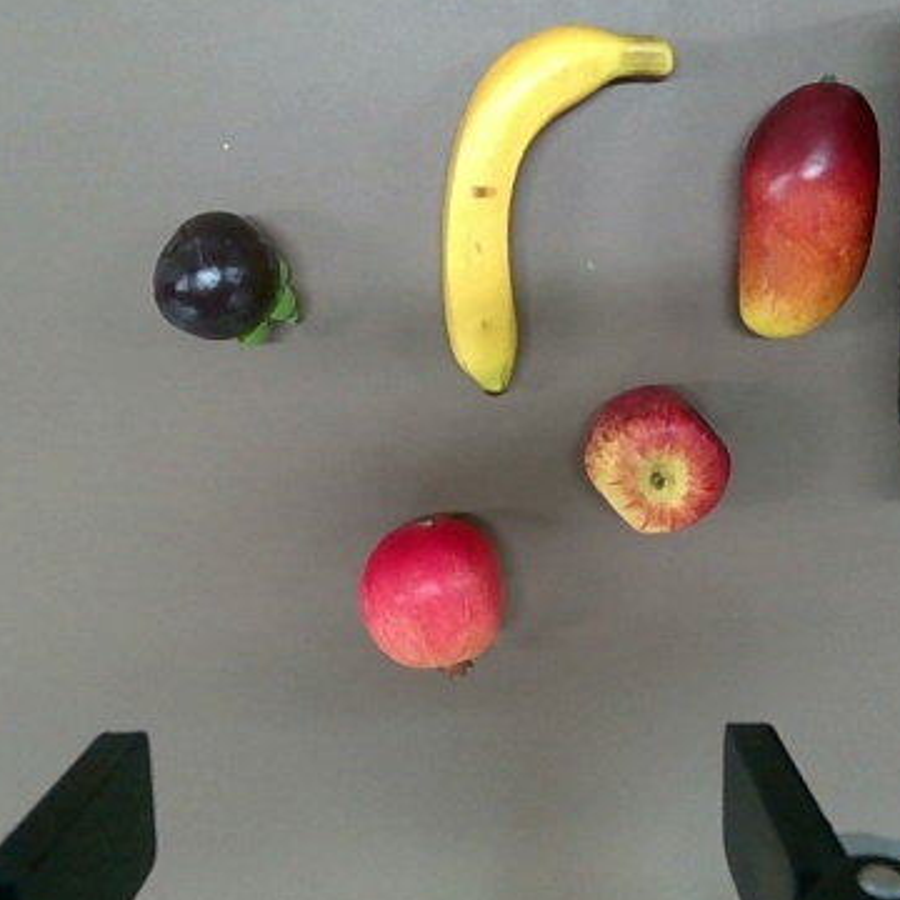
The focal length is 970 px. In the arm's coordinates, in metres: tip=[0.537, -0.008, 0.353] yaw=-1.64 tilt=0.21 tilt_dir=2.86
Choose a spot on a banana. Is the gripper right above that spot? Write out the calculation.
Banana: pixel (561, 66)
Where the gripper would land: (513, 313)
Offset right in the image ≈ 0.024 m
Offset up in the image ≈ 0.116 m
Image right, in the arm's axes = (cos(yaw), sin(yaw)) = (cos(-1.64), sin(-1.64)) = (-0.069, -0.998)
Image up, in the arm's axes = (-sin(yaw), cos(yaw)) = (0.998, -0.069)
Move = offset right × image right + offset up × image up = 0.024 × (-0.069, -0.998) + 0.116 × (0.998, -0.069) = (0.114, -0.032) m
New position = tip + move = (0.537, -0.008) + (0.114, -0.032) = (0.651, -0.040) m
Distance to move = √(0.114² + (-0.032)²) = 0.118 m
Lined up (within 0.02 m)? 0.118 ≥ 0.02, so no
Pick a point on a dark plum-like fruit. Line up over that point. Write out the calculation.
Dark plum-like fruit: pixel (216, 273)
Where the gripper would land: (513, 313)
Offset right in the image ≈ -0.138 m
Offset up in the image ≈ 0.027 m
Image right, in the arm's axes = (cos(yaw), sin(yaw)) = (cos(-1.64), sin(-1.64)) = (-0.069, -0.998)
Image up, in the arm's axes = (-sin(yaw), cos(yaw)) = (0.998, -0.069)
Move = offset right × image right + offset up × image up = -0.138 × (-0.069, -0.998) + 0.027 × (0.998, -0.069) = (0.036, 0.136) m
New position = tip + move = (0.537, -0.008) + (0.036, 0.136) = (0.573, 0.128) m
Distance to move = √(0.036² + 0.136²) = 0.141 m
Lined up to begin with (within 0.02 m)? 0.141 ≥ 0.02, so no
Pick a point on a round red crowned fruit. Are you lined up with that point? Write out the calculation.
Round red crowned fruit: pixel (433, 578)
Where the gripper would land: (513, 313)
Offset right in the image ≈ -0.041 m
Offset up in the image ≈ -0.130 m
Image right, in the arm's axes = (cos(yaw), sin(yaw)) = (cos(-1.64), sin(-1.64)) = (-0.069, -0.998)
Image up, in the arm's axes = (-sin(yaw), cos(yaw)) = (0.998, -0.069)
Move = offset right × image right + offset up × image up = -0.041 × (-0.069, -0.998) + (-0.130) × (0.998, -0.069) = (-0.127, 0.050) m
New position = tip + move = (0.537, -0.008) + (-0.127, 0.050) = (0.410, 0.042) m
Distance to move = √((-0.127)² + 0.050²) = 0.136 m
Lined up (within 0.02 m)? 0.136 ≥ 0.02, so no
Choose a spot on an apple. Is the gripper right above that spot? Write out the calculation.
Apple: pixel (656, 458)
Where the gripper would land: (513, 313)
Offset right in the image ≈ 0.069 m
Offset up in the image ≈ -0.064 m
Image right, in the arm's axes = (cos(yaw), sin(yaw)) = (cos(-1.64), sin(-1.64)) = (-0.069, -0.998)
Image up, in the arm's axes = (-sin(yaw), cos(yaw)) = (0.998, -0.069)
Move = offset right × image right + offset up × image up = 0.069 × (-0.069, -0.998) + (-0.064) × (0.998, -0.069) = (-0.069, -0.064) m
New position = tip + move = (0.537, -0.008) + (-0.069, -0.064) = (0.468, -0.072) m
Distance to move = √((-0.069)² + (-0.064)²) = 0.094 m
Lined up (within 0.02 m)? 0.094 ≥ 0.02, so no
